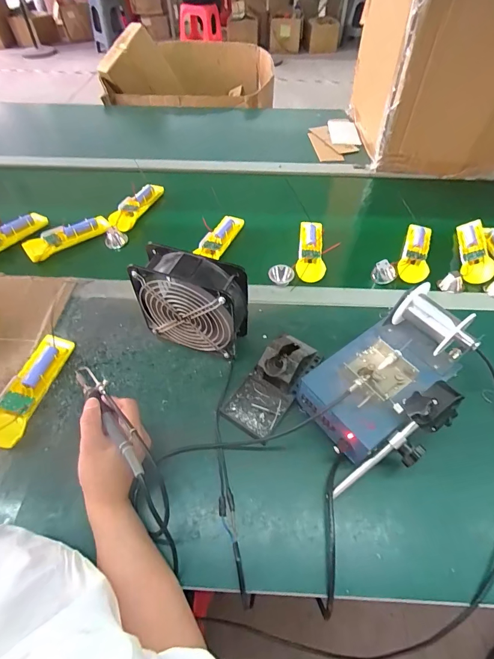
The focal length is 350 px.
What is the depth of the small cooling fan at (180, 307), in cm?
50.0
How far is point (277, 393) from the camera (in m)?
0.447
